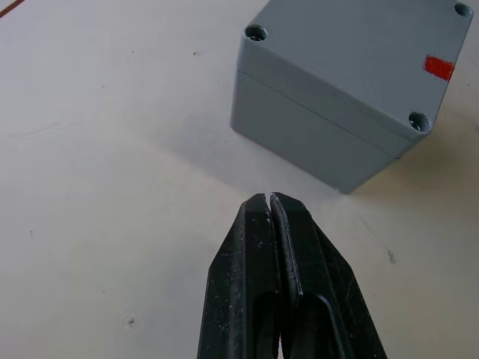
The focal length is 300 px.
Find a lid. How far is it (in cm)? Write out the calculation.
Position in the image: (359, 60)
Endpoints: (256, 17), (446, 86)
Apparent size = √((446 - 256)² + (86 - 17)²) = 202 px
True size ≈ 7.3 cm
Distance = focal length · true size / apparent size = 300 · 7.3 / 202 = 10.8 cm
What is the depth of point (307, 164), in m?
0.142
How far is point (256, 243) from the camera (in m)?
0.068
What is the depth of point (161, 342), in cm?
10.9
